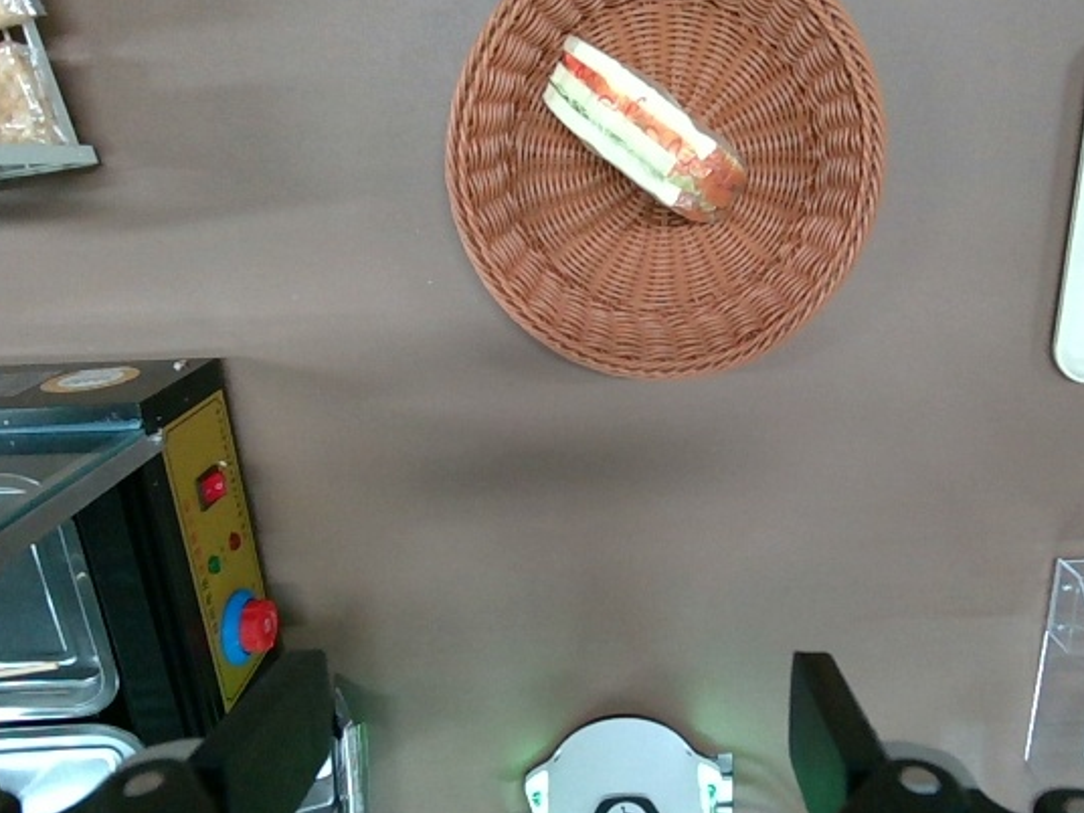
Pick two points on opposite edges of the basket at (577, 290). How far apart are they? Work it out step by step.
Actual size ≈ 28.9 cm
Opposite edges: (470, 52), (857, 246)
Size in the image = √((857 − 470)² + (246 − 52)²) = 433 px
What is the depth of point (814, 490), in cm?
67.1
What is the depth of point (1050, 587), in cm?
70.9
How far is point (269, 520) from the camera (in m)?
0.663
